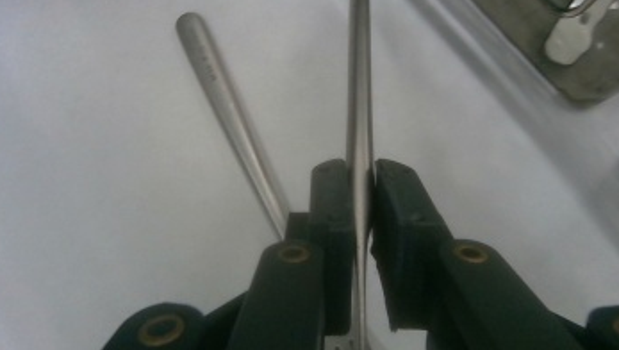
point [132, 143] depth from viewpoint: 16.9 cm
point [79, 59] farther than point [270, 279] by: 11.5 cm
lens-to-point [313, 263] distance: 6.7 cm
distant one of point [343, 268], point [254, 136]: point [254, 136]
